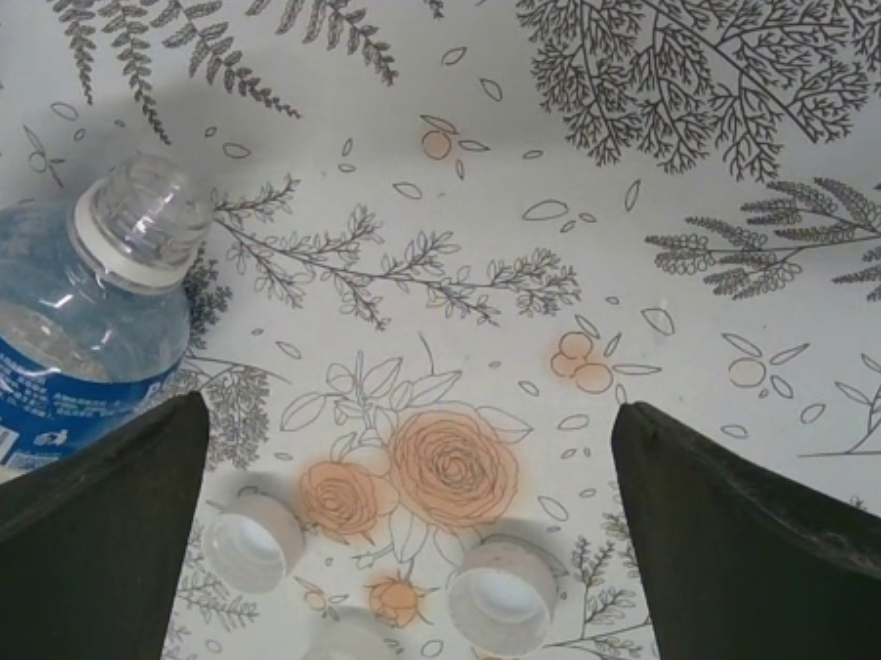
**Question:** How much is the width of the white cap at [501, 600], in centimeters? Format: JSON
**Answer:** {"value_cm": 2.9}

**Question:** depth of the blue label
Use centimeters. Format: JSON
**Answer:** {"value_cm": 19.2}

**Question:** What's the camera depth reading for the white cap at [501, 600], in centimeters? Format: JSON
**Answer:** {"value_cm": 22.1}

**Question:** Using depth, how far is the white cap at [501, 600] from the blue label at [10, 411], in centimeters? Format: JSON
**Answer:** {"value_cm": 14.2}

